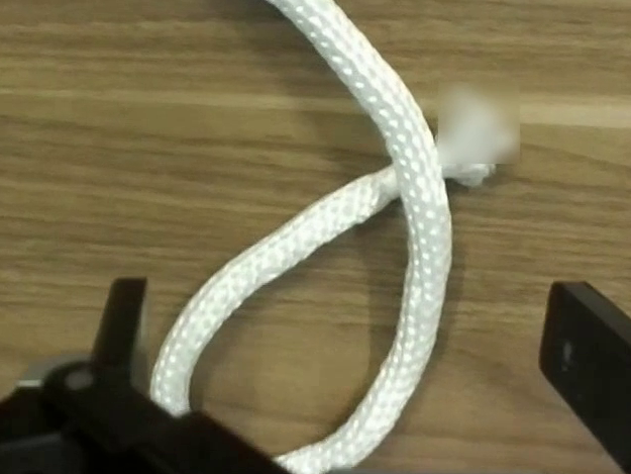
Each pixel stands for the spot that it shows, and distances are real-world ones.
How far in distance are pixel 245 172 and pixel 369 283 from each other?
2.36 inches

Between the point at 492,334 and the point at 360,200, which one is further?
the point at 492,334

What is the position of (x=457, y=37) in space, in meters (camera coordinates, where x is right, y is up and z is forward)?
(0.046, 0.066, 0.252)

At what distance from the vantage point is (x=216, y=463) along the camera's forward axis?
0.292 ft

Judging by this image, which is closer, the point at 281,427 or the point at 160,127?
the point at 160,127

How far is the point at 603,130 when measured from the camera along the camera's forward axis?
268 millimetres

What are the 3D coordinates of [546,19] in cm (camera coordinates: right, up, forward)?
(7.5, 7.2, 25.5)

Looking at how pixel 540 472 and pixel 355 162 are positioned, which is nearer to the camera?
pixel 355 162

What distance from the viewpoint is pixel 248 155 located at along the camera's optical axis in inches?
9.95

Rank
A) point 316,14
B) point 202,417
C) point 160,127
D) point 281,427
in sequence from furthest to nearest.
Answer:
point 281,427, point 160,127, point 316,14, point 202,417

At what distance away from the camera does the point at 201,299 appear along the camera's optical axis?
0.25m

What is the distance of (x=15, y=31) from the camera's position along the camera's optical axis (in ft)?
0.76

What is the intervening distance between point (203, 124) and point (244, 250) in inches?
1.83

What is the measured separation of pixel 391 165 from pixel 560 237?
0.07m

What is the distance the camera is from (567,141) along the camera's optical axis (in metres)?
0.27

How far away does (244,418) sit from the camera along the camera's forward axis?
0.28 metres

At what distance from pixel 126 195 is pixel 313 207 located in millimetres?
65

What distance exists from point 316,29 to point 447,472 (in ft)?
0.57

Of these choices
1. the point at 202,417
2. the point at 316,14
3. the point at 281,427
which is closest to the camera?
the point at 202,417

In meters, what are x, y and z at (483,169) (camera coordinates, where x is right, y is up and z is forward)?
(0.054, 0.023, 0.254)

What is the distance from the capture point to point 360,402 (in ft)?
0.92

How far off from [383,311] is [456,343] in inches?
1.17

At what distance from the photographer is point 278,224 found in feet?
0.85
